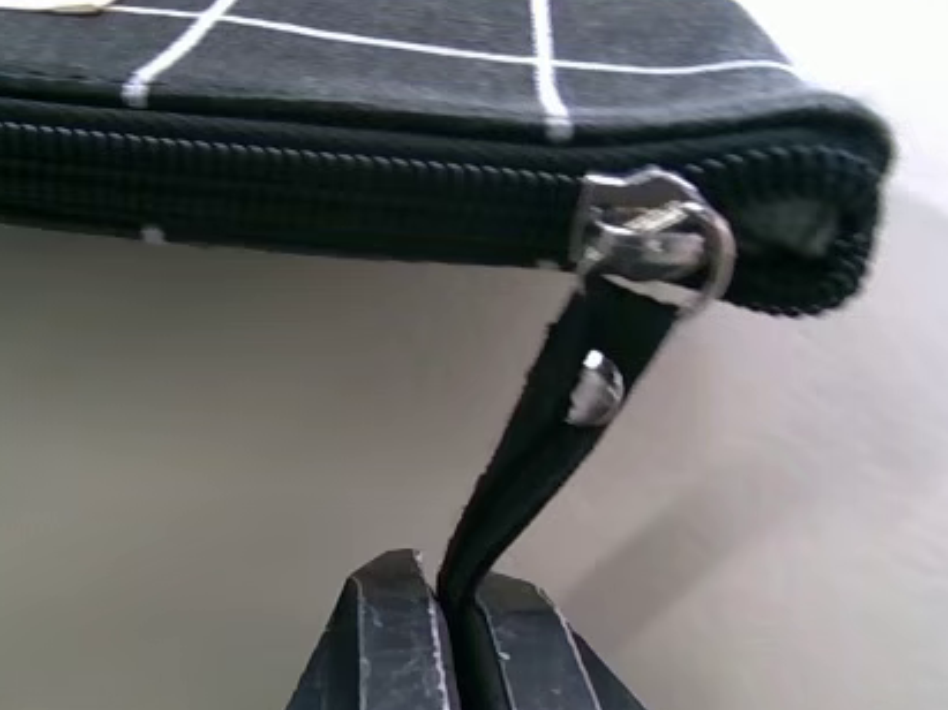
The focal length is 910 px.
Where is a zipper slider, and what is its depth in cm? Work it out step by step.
Location: (646, 227)
Endpoints: (578, 207), (734, 264)
Apparent span = √((734 − 578)² + (264 − 207)²) = 166 px
Real span ≈ 1.3 cm
Distance = focal length × real span ÷ apparent span = 910 × 1.3 ÷ 166 = 7.1 cm
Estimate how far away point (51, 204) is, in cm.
8.2
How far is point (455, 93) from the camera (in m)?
0.081
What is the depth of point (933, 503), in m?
0.118
